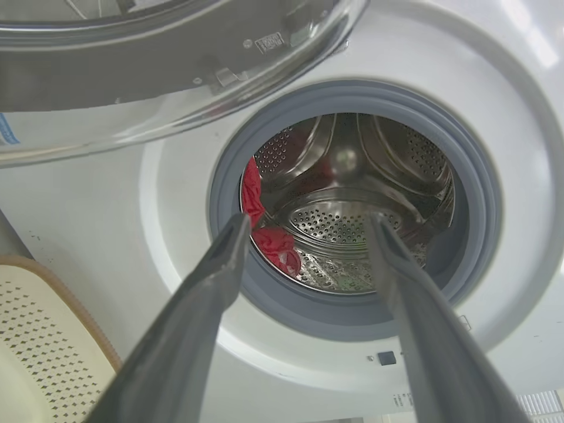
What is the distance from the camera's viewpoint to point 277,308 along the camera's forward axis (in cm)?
41.9

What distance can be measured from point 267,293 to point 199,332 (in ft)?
1.166

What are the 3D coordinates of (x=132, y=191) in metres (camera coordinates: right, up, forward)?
(-0.182, 0.025, 0.373)

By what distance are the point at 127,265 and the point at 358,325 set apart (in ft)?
1.085

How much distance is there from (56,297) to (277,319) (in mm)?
277

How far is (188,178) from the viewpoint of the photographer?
37.3 centimetres

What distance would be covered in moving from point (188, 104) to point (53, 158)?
0.194 m

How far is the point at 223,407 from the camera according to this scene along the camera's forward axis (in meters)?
0.504

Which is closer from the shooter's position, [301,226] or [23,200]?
[23,200]

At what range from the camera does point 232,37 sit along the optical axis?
220 millimetres

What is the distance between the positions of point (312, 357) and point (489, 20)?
1.523 ft

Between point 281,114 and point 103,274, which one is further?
point 103,274

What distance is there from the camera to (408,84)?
10.86 inches

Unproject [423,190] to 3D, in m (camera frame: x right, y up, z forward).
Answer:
(0.346, 0.052, 0.677)

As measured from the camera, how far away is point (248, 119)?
0.329 meters

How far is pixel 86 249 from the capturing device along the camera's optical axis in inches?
16.94

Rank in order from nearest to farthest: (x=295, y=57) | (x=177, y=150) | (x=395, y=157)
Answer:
(x=295, y=57) → (x=177, y=150) → (x=395, y=157)

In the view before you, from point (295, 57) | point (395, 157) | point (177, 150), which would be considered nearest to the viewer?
point (295, 57)

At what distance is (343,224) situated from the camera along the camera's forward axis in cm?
77.4

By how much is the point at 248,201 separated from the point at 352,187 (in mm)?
301

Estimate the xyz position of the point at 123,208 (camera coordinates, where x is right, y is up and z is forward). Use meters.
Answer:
(-0.200, 0.003, 0.387)

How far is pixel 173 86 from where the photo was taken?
0.838 feet

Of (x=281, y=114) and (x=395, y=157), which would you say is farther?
(x=395, y=157)
